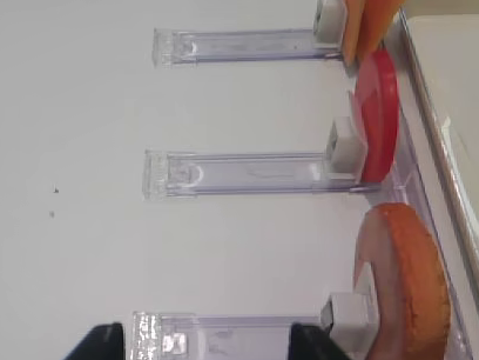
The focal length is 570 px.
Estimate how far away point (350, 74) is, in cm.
47.1
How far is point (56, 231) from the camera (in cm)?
40.2
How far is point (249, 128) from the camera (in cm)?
44.4
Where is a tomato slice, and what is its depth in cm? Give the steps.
Location: (376, 115)
Edges: (371, 54), (382, 182)
Size in pixels = √((382 - 371)² + (182 - 54)²) = 128 px
Actual size ≈ 8.2 cm
Distance = focal length × actual size / size in pixels = 570 × 8.2 / 128 = 36.5 cm
